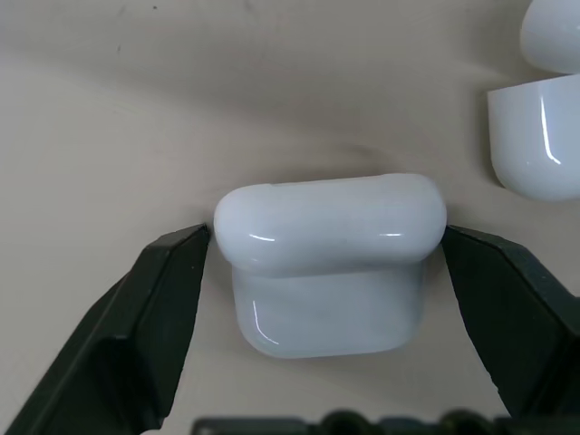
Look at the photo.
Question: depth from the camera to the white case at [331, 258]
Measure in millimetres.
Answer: Roughly 80 millimetres.

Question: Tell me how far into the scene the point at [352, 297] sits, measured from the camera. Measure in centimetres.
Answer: Looks like 9 centimetres.

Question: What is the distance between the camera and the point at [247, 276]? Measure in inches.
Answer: 4 inches from the camera.

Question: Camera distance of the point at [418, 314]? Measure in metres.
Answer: I'd estimate 0.10 metres.

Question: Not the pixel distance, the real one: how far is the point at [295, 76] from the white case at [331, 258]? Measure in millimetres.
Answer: It's about 49 millimetres.

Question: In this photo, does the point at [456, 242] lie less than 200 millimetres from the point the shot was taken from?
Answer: Yes

